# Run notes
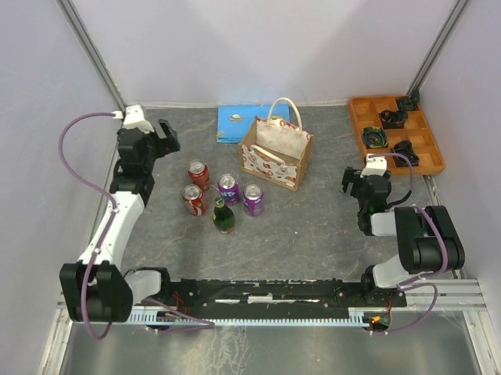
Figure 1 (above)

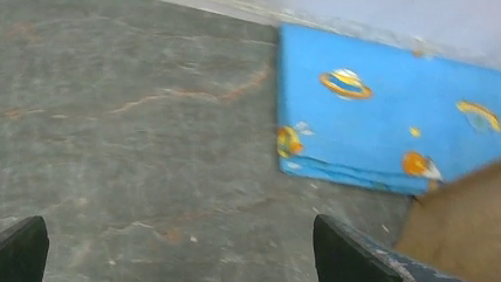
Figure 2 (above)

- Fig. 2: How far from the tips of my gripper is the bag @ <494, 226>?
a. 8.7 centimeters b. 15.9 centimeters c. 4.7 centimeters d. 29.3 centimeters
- d. 29.3 centimeters
